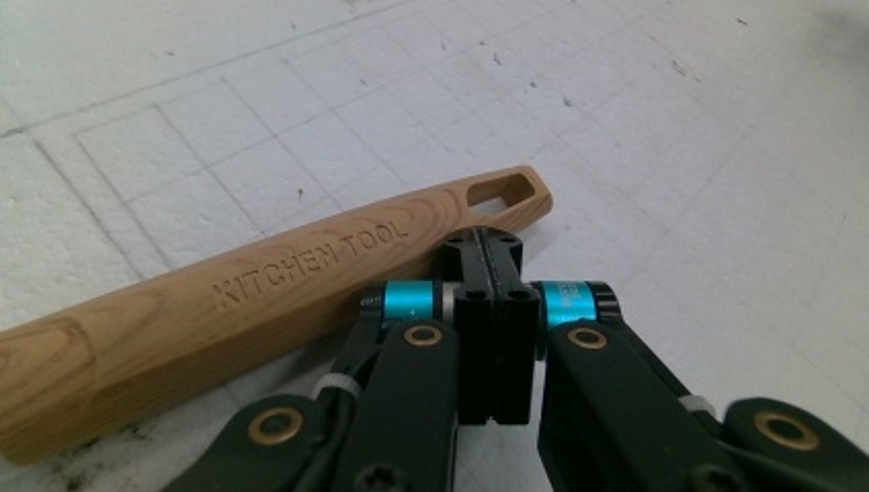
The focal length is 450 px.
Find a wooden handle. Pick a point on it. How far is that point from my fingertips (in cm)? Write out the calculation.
Where the fingertips would meet: at (472, 275), depth ≈ 11.4 cm
Wooden handle: at (107, 361), depth ≈ 7.1 cm
Forward = object depth − fingertip depth = 7.1 − 11.4 = -4.3 cm
Right of the fingertips ≈ -6.2 cm
Down from the fingertips ≈ 1.1 cm
Straight-line distance = √(forward² + right² + down²) = √((-4.3)² + (-6.2)² + 1.1²) = 7.6 cm
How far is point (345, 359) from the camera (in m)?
0.069
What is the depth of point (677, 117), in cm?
18.0
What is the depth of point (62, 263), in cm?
9.2
